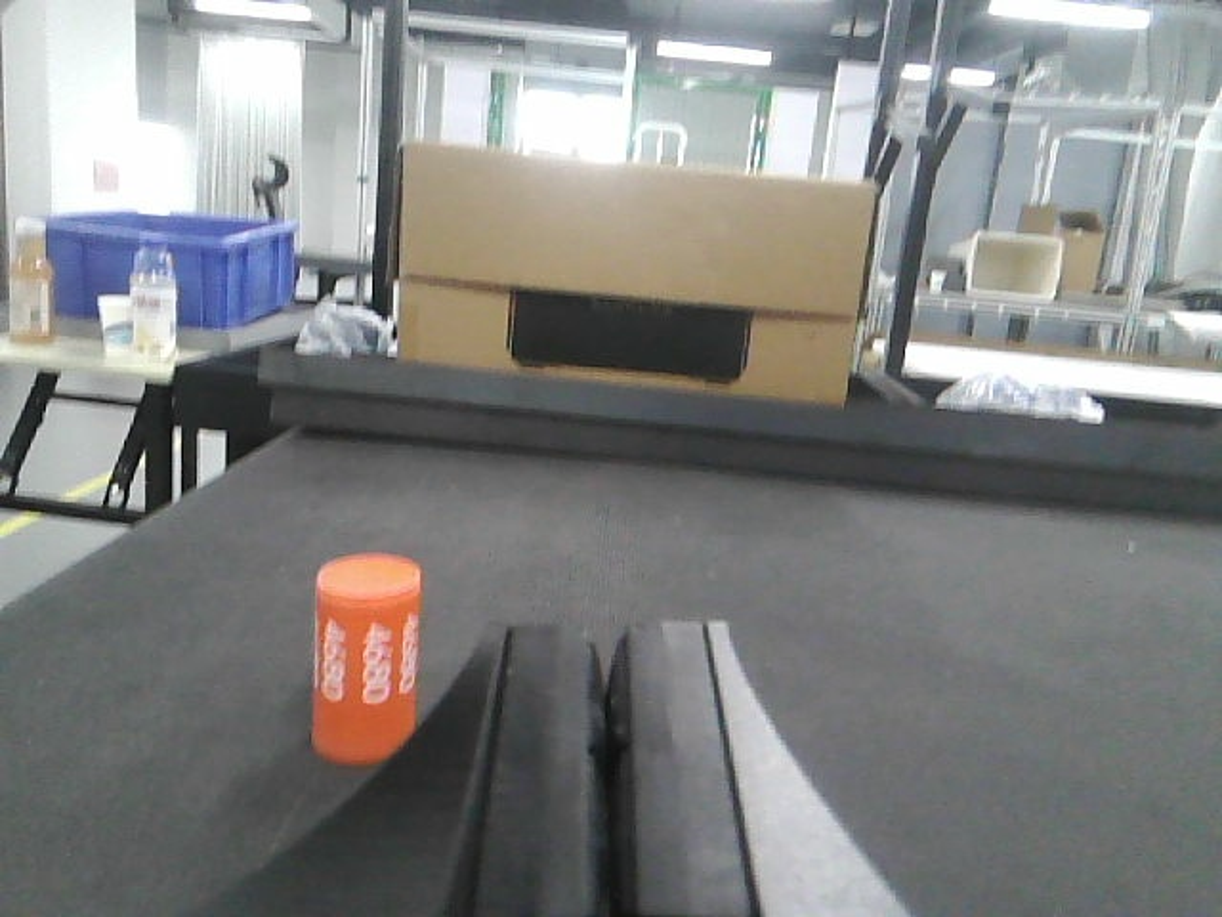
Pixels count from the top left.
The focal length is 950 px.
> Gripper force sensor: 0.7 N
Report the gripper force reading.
The gripper force reading is 0.7 N.
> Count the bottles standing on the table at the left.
There are two bottles on that table.
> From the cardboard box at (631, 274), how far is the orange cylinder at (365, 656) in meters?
0.589 meters.
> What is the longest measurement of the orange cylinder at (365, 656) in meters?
0.091 meters.
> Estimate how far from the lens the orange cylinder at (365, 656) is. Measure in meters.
0.403 meters.
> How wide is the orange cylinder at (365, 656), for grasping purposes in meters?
0.044 meters.
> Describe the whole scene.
A closed gripper extends over a dark grey surface, with an upright orange cylinder marked with white digits to its left. A large cardboard box sits at the far edge of the surface, with crumpled clear plastic on either side. Behind it is a brightly lit room with metal shelving on the right and a table holding bottles, a cup and a blue crate on the left.
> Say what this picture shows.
A gripper reaches over a dark work surface with an orange cylinder on it, in a workshop-like room.
